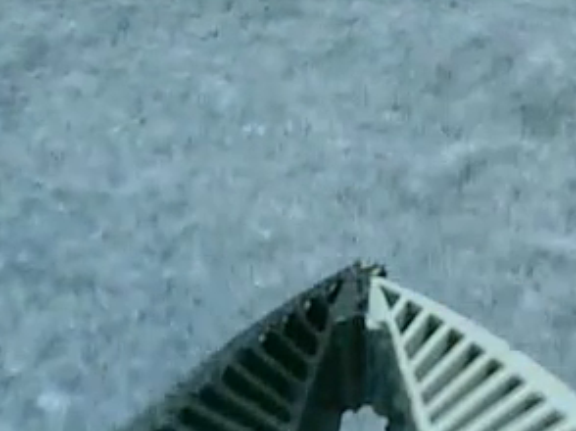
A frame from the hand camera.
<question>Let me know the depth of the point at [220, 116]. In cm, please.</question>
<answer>18.7</answer>
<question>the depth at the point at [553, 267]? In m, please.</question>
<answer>0.161</answer>
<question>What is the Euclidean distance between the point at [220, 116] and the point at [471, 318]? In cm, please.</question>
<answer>6.7</answer>
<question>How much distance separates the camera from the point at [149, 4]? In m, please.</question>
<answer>0.201</answer>
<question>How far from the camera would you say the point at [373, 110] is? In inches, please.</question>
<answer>7.1</answer>
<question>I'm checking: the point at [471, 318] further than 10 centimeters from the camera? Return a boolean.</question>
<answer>true</answer>
